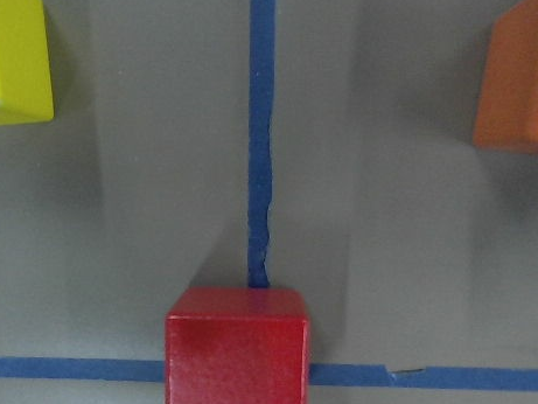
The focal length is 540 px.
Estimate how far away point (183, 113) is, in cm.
22.2
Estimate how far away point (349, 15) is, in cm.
21.0
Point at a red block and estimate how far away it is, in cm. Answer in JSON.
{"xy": [236, 341], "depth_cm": 18.6}
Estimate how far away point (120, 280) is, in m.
0.236
